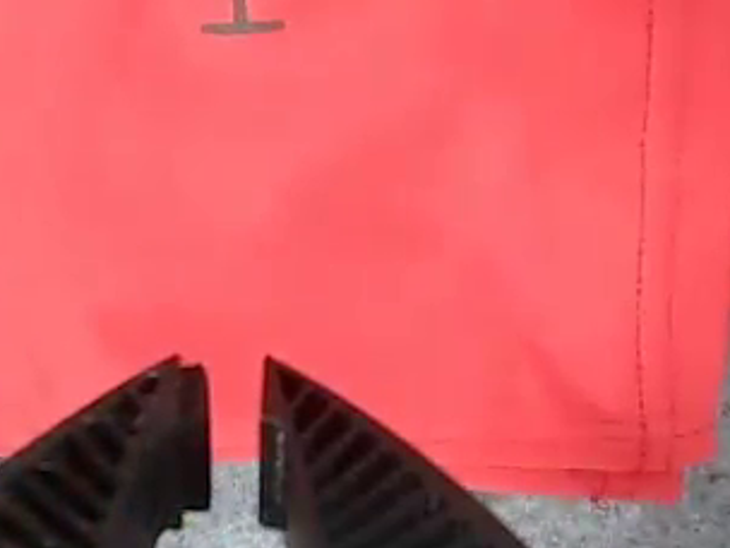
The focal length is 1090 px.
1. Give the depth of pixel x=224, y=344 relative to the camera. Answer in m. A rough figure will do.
~0.21 meters.
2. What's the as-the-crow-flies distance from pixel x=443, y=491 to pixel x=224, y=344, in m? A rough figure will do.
~0.11 meters.
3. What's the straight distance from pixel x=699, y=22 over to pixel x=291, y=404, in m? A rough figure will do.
~0.11 meters.
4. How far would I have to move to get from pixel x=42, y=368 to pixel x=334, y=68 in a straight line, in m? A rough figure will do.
~0.09 meters.
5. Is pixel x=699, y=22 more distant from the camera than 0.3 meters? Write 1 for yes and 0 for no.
0
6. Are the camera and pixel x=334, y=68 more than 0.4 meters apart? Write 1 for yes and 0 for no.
0
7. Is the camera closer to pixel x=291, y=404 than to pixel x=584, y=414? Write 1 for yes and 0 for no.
1
